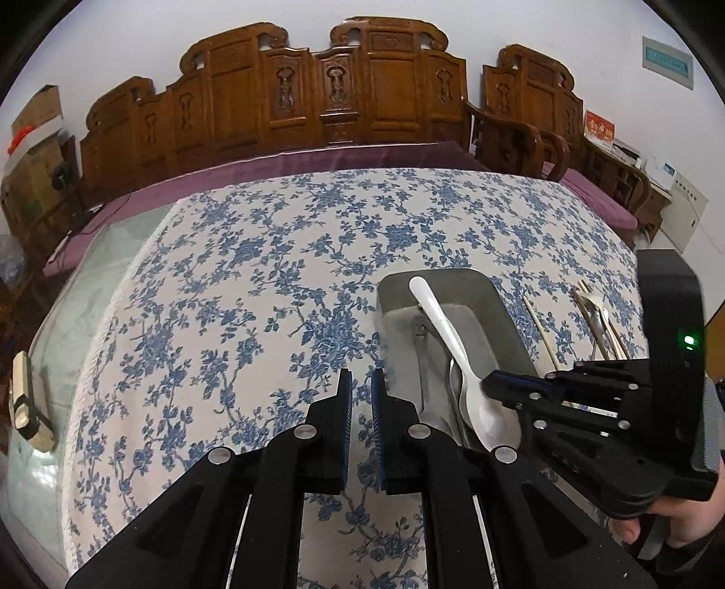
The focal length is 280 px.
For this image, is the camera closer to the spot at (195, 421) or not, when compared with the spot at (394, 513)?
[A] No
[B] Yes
A
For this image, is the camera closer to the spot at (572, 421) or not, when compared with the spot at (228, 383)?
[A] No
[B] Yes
B
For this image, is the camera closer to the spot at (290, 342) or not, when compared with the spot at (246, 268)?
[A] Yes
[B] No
A
